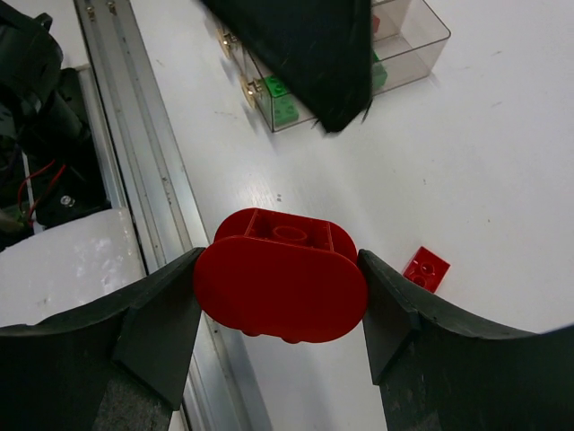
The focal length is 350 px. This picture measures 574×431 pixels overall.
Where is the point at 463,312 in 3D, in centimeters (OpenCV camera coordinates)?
(4.0, 2.3, 8.2)

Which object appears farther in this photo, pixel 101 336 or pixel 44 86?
pixel 44 86

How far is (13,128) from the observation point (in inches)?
12.02

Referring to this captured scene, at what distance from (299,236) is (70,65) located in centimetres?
45.0

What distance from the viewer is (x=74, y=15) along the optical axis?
0.46m

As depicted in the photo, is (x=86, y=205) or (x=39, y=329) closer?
(x=39, y=329)

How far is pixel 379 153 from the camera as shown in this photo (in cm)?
39.9

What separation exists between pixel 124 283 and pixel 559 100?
0.55 meters

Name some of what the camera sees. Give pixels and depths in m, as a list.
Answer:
- rounded red lego [281, 287]: 0.123 m
- containers [408, 40]: 0.464 m

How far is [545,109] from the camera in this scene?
1.411 ft

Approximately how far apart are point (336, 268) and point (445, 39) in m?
0.38

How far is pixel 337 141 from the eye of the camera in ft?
1.32

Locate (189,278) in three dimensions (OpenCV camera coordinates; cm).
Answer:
(-3.7, 2.3, 12.3)

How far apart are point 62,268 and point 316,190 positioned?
0.854ft

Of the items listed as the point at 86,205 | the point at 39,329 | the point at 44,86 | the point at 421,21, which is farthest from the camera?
the point at 421,21

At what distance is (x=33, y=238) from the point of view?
0.34 meters

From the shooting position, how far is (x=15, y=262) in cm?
33.4

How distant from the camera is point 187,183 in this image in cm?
38.2
